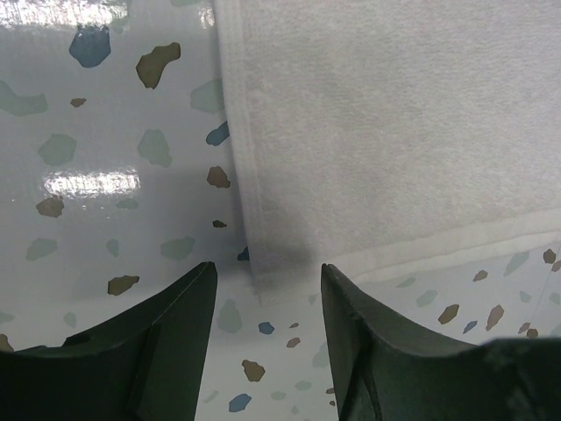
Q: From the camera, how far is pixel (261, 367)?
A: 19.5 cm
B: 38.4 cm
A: A
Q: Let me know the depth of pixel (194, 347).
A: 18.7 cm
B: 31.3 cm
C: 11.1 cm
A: C
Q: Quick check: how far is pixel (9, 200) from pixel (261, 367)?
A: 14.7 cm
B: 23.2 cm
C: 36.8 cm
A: A
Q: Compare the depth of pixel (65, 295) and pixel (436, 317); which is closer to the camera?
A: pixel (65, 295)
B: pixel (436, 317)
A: A
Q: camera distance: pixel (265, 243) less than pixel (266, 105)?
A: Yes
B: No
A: B
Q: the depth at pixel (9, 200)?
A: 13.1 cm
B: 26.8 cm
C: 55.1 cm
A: A
